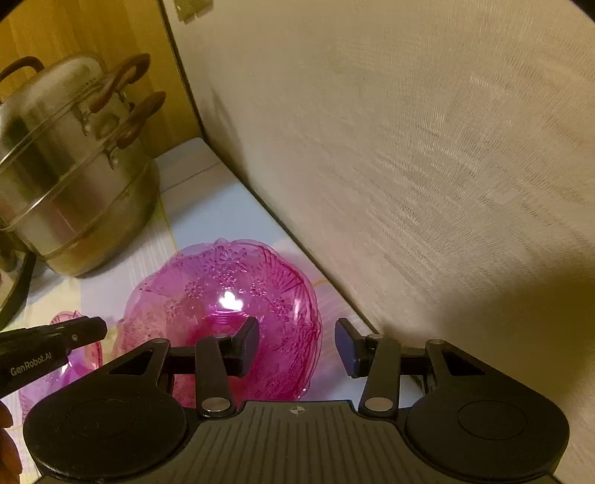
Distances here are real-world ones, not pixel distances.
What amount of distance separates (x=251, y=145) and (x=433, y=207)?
243mm

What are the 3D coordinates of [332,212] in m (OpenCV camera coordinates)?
(0.030, -0.033, 0.193)

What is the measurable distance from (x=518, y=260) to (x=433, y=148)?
0.164ft

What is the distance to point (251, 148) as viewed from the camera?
0.300 m

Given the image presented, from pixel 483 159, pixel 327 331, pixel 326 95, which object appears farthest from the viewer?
pixel 327 331

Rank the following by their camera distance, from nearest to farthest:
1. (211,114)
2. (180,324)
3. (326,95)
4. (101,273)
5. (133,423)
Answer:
(133,423)
(326,95)
(180,324)
(101,273)
(211,114)

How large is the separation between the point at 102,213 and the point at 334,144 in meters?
0.288

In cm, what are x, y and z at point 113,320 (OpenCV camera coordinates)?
(-20.3, 7.1, 26.6)

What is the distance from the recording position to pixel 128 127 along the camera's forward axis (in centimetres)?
23.6

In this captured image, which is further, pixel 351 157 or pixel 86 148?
pixel 86 148

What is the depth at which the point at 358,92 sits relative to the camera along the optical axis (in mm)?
103

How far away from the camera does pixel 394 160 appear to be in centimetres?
10.9

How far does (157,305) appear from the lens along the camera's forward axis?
0.194 m

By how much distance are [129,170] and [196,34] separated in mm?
199

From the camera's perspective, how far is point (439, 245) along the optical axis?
108 mm

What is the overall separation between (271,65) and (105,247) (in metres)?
0.294

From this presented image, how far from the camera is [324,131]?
0.485ft

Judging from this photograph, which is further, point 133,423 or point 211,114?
point 211,114

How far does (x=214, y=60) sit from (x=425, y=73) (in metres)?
0.285

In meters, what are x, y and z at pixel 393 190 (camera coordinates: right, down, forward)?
(0.048, -0.031, 0.120)

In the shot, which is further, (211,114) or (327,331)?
(211,114)

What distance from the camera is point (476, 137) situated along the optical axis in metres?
0.065

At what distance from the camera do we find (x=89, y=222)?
0.886 feet
